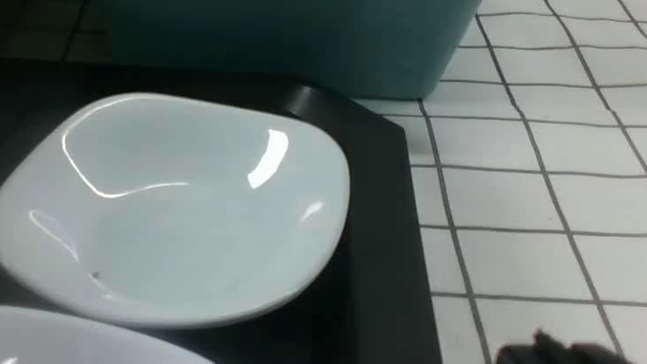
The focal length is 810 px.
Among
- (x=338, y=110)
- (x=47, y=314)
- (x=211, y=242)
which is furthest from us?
(x=338, y=110)

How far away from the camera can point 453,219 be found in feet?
1.152

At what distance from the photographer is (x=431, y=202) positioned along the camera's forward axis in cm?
35.9

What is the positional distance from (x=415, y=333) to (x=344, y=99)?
154mm

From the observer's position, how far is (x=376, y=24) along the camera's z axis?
37.7 cm

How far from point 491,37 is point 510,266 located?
0.194 meters

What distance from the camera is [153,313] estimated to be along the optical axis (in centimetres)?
25.4

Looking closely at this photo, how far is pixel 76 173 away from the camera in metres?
0.322

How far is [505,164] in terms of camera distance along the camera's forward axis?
1.264 feet

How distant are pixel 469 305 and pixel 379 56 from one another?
140mm

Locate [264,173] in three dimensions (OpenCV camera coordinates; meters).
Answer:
(-0.025, -0.004, 0.337)

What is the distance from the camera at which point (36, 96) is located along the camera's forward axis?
0.395 m

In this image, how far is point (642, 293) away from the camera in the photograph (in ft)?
1.062

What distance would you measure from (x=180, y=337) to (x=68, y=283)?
4.4 cm

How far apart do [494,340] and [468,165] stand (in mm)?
106

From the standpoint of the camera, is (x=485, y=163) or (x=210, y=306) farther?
(x=485, y=163)

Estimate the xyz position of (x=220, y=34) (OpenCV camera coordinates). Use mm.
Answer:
(-50, -72, 389)

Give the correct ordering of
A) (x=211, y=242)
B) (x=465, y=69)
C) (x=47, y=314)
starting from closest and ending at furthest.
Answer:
(x=47, y=314), (x=211, y=242), (x=465, y=69)

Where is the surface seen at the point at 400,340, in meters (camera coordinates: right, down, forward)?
(0.024, 0.050, 0.254)

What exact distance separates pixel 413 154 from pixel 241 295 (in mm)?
146

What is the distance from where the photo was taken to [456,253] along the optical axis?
0.335m

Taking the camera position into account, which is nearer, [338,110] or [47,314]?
[47,314]

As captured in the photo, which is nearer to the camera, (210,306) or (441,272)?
(210,306)
